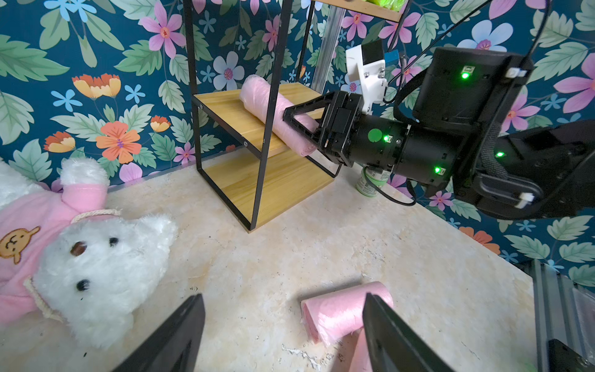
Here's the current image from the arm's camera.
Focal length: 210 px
How long is a straight line from the fingertips to the pink roll at (331, 312)? 23.3 cm
